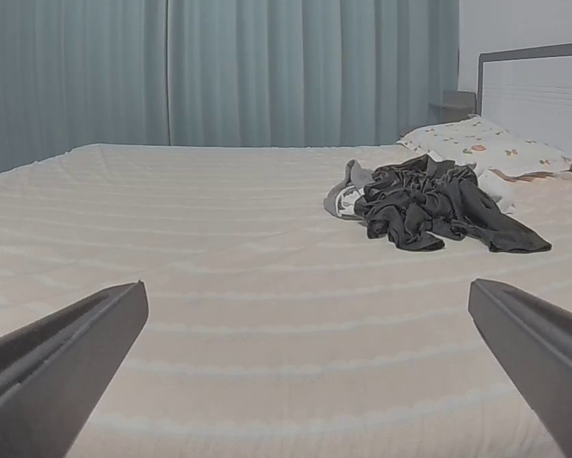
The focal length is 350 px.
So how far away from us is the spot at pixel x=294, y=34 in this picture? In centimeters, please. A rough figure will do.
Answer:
Looks like 170 centimeters.
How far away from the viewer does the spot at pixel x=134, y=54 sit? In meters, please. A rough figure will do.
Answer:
Close to 1.75 meters.
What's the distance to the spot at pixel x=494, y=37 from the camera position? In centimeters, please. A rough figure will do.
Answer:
132 centimeters from the camera.
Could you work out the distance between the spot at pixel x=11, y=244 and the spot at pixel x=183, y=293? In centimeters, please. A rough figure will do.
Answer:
It's about 42 centimeters.
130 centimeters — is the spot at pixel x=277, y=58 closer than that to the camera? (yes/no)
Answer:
No.
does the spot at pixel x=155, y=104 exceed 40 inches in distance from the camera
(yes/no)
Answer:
Yes.
